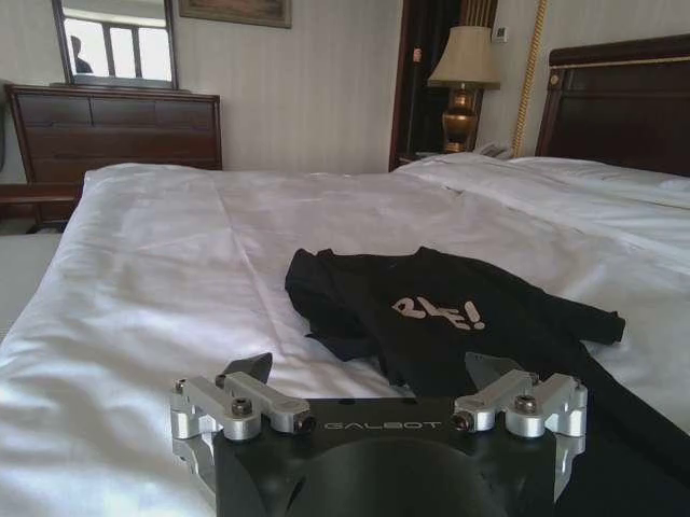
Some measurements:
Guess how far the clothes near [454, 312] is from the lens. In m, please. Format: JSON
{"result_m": 0.59}
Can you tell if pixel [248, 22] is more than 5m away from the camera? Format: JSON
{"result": false}
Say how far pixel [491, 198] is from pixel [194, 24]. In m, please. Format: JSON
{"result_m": 2.73}
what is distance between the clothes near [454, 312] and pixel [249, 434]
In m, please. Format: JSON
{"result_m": 0.49}
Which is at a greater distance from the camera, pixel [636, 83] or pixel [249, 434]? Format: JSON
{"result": "pixel [636, 83]"}
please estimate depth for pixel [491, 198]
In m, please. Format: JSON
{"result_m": 1.33}
